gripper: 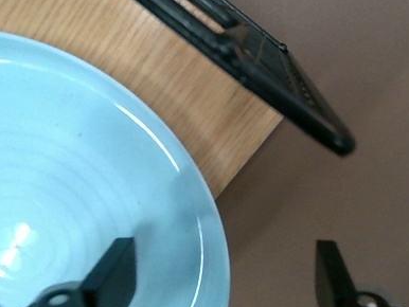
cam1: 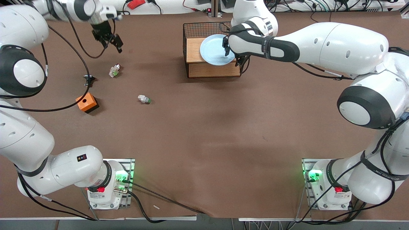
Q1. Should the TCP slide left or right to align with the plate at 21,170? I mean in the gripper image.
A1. left

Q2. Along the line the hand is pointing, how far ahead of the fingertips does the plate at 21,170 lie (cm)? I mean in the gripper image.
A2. 0.9

